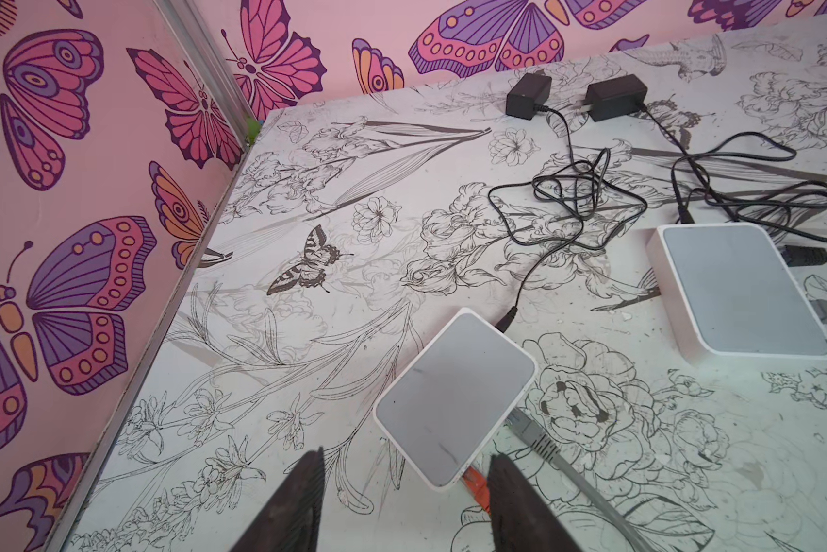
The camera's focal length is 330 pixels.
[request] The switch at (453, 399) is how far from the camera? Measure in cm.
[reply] 21.7 cm
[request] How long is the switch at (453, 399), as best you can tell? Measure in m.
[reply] 0.102 m
